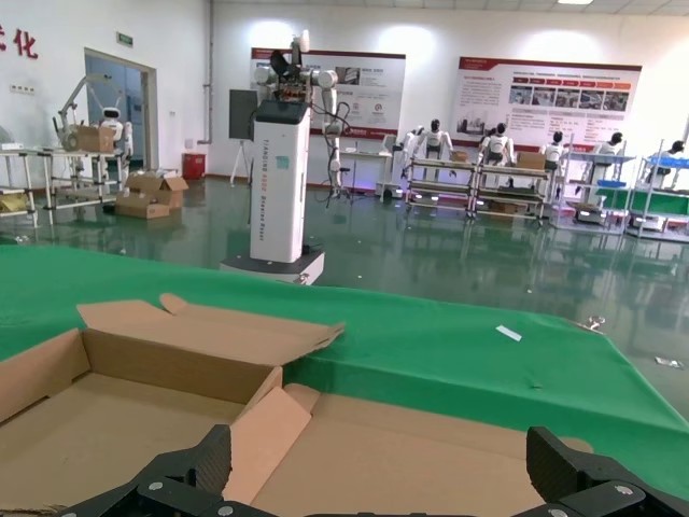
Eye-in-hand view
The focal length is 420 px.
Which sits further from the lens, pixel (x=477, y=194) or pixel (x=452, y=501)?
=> Pixel (x=477, y=194)
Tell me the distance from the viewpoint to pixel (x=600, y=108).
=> 5.85 m
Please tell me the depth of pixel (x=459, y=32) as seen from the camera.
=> 5.95 m
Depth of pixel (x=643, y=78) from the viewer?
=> 5.67 m
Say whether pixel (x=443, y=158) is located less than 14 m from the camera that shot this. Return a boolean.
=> True
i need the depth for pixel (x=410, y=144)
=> 5.97 m
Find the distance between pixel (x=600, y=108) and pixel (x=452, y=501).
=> 6.92 m
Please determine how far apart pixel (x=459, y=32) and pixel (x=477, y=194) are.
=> 2.33 m
